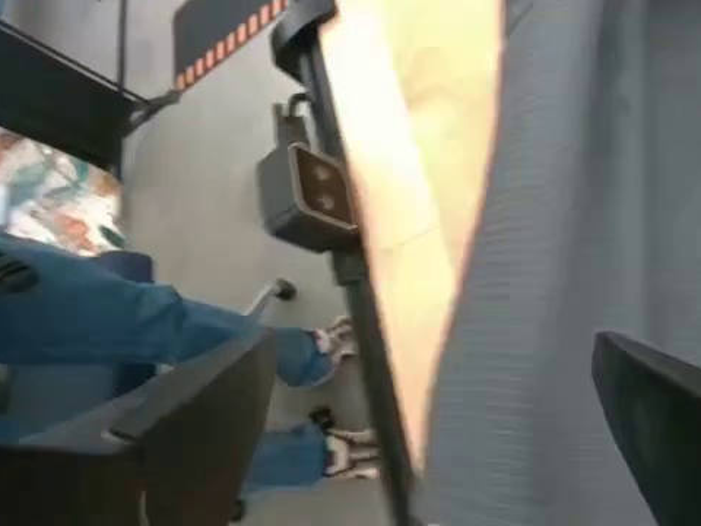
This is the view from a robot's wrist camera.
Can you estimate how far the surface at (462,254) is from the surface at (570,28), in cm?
Roughly 11.0 cm in a straight line.
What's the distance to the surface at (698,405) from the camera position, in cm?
Close to 6.9 cm.
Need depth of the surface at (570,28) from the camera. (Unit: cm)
It's roughly 19.5 cm from the lens.
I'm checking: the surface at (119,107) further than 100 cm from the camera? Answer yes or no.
Yes.
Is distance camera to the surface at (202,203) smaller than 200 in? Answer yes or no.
Yes.
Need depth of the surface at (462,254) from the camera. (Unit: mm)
I'd estimate 231 mm.
